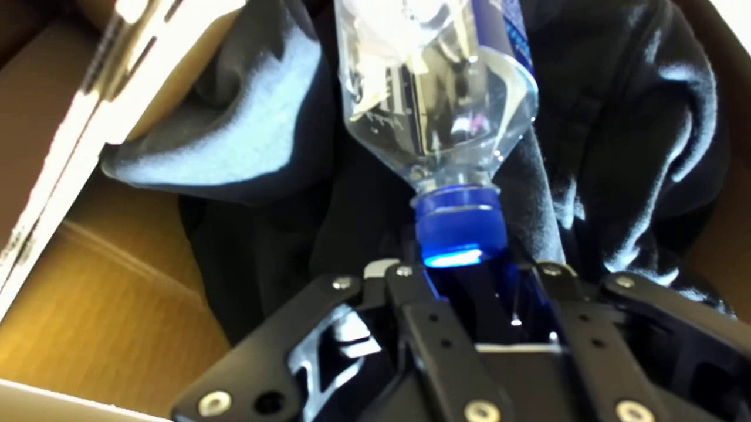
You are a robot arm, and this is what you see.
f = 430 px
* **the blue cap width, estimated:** 2.9 cm
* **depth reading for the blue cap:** 14.0 cm
